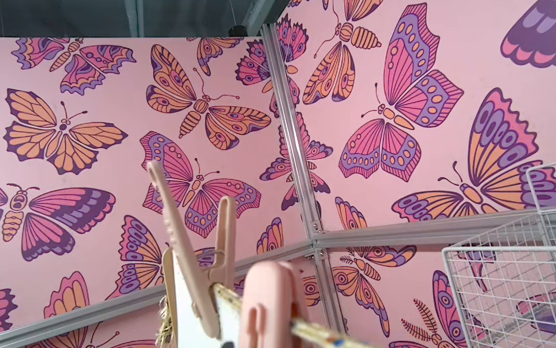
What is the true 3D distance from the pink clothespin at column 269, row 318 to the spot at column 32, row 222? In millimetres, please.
718

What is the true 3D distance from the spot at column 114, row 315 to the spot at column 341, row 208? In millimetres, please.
497

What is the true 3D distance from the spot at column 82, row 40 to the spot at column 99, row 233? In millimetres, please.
397

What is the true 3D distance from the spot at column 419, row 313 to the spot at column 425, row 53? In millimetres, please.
407

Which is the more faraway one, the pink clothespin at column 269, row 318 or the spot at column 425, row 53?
spot at column 425, row 53

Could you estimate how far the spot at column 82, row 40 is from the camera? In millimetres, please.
728

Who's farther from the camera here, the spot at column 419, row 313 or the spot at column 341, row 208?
spot at column 341, row 208

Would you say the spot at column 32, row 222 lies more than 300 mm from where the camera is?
yes

